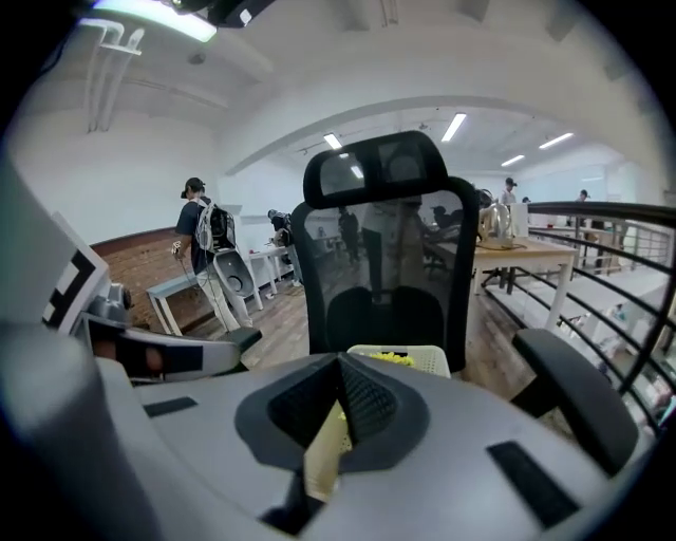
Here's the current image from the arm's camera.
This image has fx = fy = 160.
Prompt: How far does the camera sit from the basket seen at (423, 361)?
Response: Roughly 36.4 cm.

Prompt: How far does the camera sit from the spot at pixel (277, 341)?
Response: Roughly 139.2 cm.

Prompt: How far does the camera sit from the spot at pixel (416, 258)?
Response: Roughly 37.7 cm.

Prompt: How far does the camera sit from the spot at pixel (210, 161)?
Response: Roughly 173.0 cm.

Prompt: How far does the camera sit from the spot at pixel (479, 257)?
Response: Roughly 53.5 cm.

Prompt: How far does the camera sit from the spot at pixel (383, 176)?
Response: Roughly 37.3 cm.

